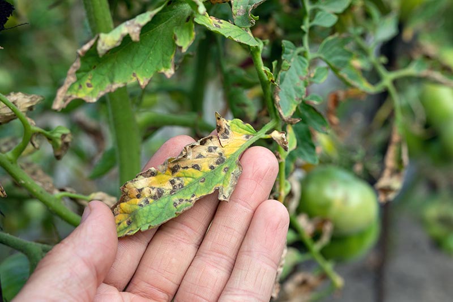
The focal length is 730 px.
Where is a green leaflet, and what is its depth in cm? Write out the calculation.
Location: (185, 178)
Edge pixels: (116, 224), (268, 124)
Size in the image = sqrt((268 - 116)^2 + (224 - 124)^2) = 182 px
Real size ≈ 8.2 cm
Depth = focal length * real size / size in the image = 730 * 8.2 / 182 = 32.9 cm
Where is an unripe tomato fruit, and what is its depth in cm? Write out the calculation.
Location: (338, 199)
Edge pixels: (302, 180), (376, 218)
Size in the image = sqrt((376 - 302)^2 + (218 - 180)^2) = 83 px
Real size ≈ 5.8 cm
Depth = focal length * real size / size in the image = 730 * 5.8 / 83 = 51.0 cm
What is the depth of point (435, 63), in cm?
48.1
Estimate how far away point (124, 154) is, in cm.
39.7
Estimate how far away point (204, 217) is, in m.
0.36
